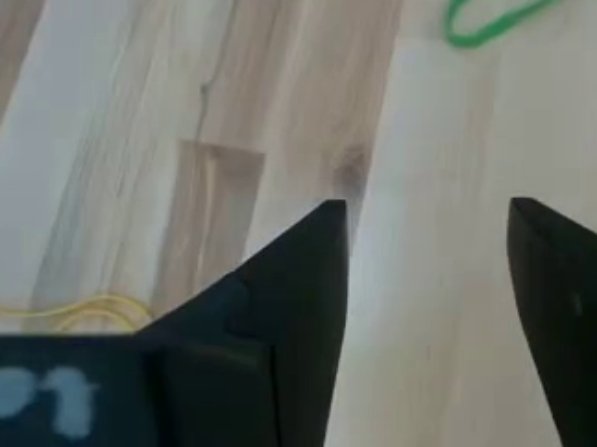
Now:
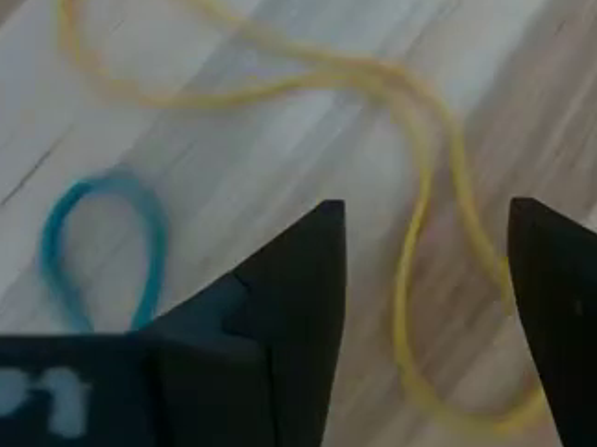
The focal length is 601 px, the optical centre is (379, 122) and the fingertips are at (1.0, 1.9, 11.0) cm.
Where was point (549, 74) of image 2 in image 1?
[182, 256]
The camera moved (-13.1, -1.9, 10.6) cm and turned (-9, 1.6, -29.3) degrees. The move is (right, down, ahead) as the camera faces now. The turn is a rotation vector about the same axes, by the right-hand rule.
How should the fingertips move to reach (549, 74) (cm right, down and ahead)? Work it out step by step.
Match in image 1: (182, 256)
Lens distortion: small
With the camera's turn undone = (182, 256) rotated by (9, -1.6, 29.3) degrees = (149, 47)
Shift in x = 149 − 549 = -400 px
Pixels from centre = 149 − 379 = -230 px
Depth = (focal length × move right − pixels from centre × move ahead) / shift = (601 × (-13.1) − (-230) × 10.6) / (-400) = (-7873.1 − (-2438)) / (-400) = -5435.1 / (-400) = 13.6 cm
Right of the camera = (x − centre x) × depth / focal length = (549 − 379) × 13.6 / 601 = 3.8 cm
Down from the camera = (y − centre y) × depth / focal length = (74 − 122) × 13.6 / 601 = -1.1 cm
From the fingertips = (right, down, depth) − fingertips = (3.8, -1.1, 13.6) − (1.0, 1.9, 11.0) = (2.8, -3.0, 2.6) cm
Is that point where the fingertips would close? no
